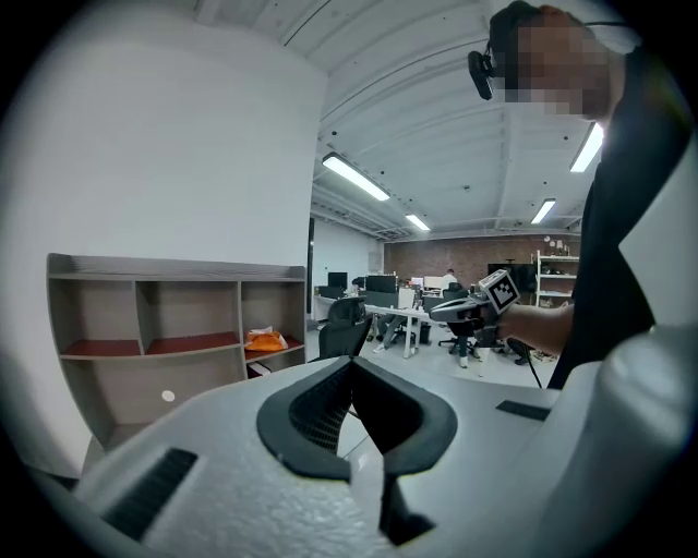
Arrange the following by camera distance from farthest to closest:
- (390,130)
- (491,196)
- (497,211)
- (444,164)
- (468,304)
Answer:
(497,211) → (491,196) → (444,164) → (390,130) → (468,304)

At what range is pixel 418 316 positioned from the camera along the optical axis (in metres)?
2.240

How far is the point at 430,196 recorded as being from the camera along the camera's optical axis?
2988 mm

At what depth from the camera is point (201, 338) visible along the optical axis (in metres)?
0.432

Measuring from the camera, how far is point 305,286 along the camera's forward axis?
65.1 cm

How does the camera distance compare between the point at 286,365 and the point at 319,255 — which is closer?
the point at 286,365

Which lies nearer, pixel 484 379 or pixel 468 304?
pixel 468 304

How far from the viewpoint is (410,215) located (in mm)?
3278

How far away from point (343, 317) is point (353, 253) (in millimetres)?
3827

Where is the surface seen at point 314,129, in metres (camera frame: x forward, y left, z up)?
(0.785, 0.205, 0.881)

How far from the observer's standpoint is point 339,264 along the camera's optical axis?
14.222 feet

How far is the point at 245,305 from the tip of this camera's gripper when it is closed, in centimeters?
64.0

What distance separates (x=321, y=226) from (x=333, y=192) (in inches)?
43.31

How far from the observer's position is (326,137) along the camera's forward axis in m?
1.673

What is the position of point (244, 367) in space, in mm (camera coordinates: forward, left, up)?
(463, 354, -316)

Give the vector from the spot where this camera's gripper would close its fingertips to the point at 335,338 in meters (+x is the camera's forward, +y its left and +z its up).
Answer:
(0.893, 0.093, -0.347)

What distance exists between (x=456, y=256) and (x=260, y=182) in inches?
197.93

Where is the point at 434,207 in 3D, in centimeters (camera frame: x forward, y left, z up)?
(345.8, -201.5, 159.9)

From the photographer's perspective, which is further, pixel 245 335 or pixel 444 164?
pixel 444 164

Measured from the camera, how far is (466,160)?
1777mm

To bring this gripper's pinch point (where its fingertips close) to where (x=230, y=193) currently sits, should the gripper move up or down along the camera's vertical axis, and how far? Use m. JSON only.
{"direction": "up", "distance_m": 0.369}

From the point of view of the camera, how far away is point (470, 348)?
244.6cm

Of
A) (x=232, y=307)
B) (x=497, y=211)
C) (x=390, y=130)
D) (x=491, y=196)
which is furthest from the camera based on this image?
(x=497, y=211)

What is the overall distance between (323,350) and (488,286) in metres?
0.898

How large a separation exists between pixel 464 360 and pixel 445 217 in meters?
3.528

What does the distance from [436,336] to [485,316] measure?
373.8 cm

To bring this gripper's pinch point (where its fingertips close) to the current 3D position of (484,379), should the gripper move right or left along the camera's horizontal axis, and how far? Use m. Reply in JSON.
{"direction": "right", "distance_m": 1.813}
